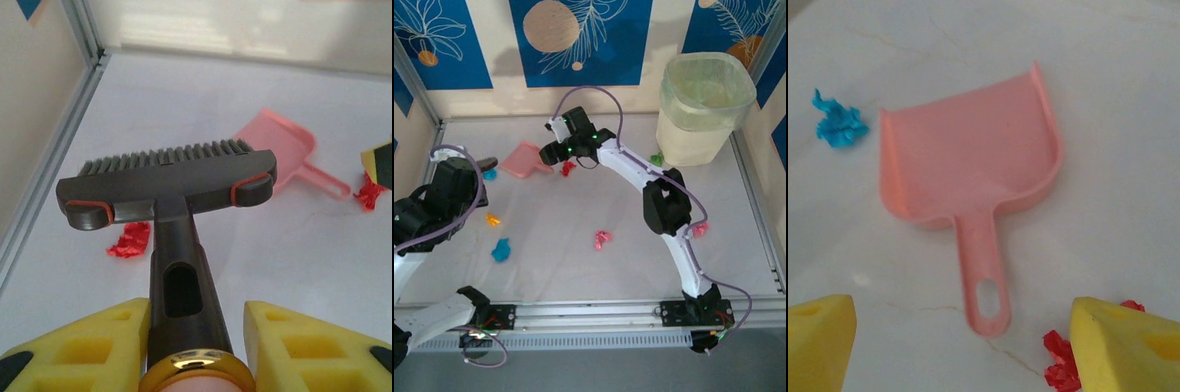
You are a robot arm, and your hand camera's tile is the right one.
The fingertips would draw even with the flat pink dustpan at 967,154 after a forward move of 0.181m.
The straight-line distance between the gripper tips and the blue scrap at 839,124 is 0.247m.
The sideways correction needed to align the end effector with the flat pink dustpan at 967,154 is 0.005m to the right.
